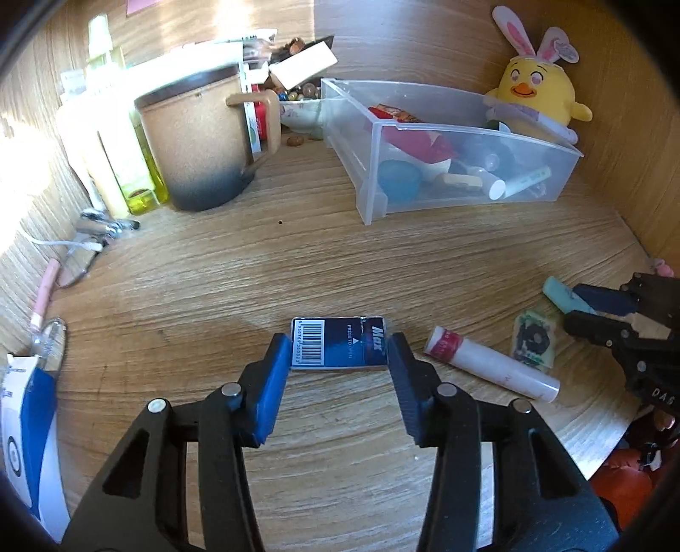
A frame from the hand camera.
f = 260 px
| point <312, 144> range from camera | 11 in |
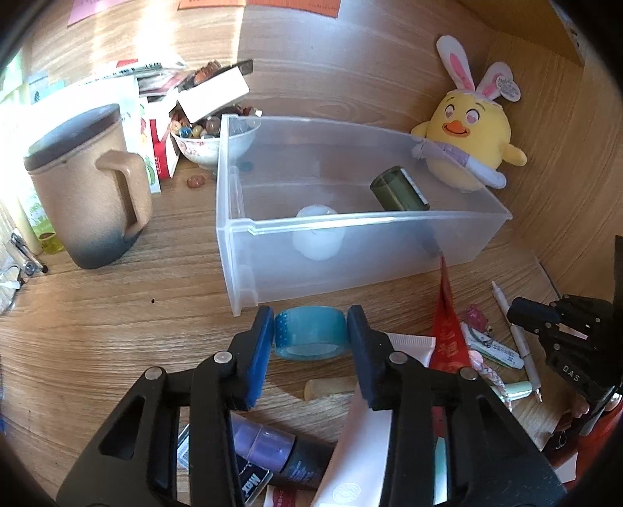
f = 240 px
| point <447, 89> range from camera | 13 in |
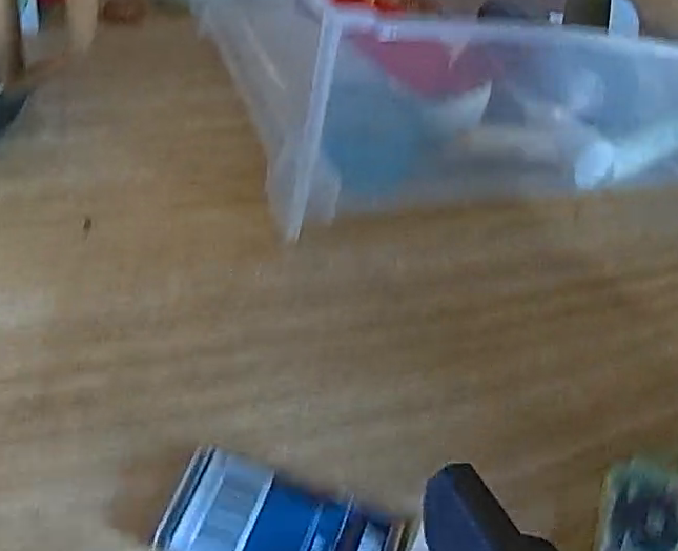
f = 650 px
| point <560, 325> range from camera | 8 in |
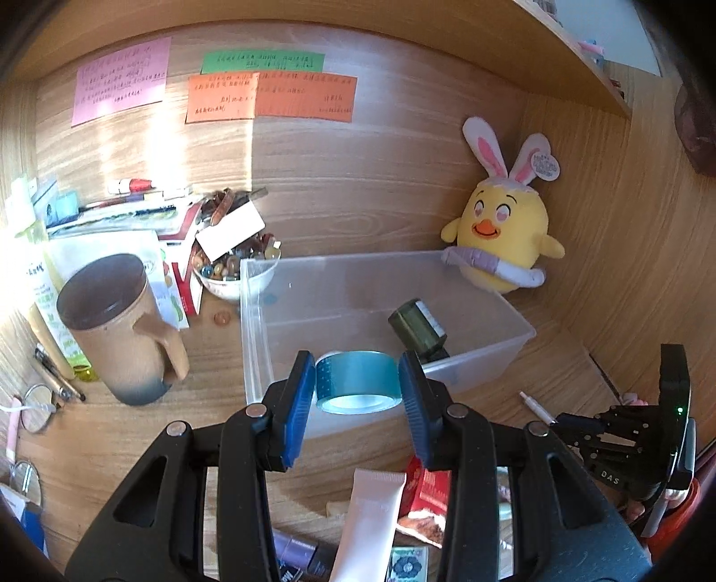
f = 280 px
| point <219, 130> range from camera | 10 in |
